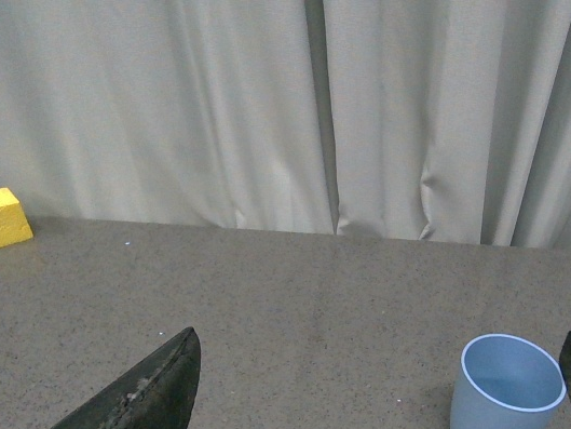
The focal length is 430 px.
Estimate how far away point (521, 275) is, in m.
0.644
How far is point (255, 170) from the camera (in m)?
0.638
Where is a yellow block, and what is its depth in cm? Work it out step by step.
Location: (9, 216)
Opposite edges: (12, 192), (12, 244)
Size in pixels = 244 − 192 = 52 px
True size ≈ 7.5 cm
Distance from the camera = focal length × true size / size in pixels = 430 × 7.5 / 52 = 62.0 cm
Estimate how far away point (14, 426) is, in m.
0.383
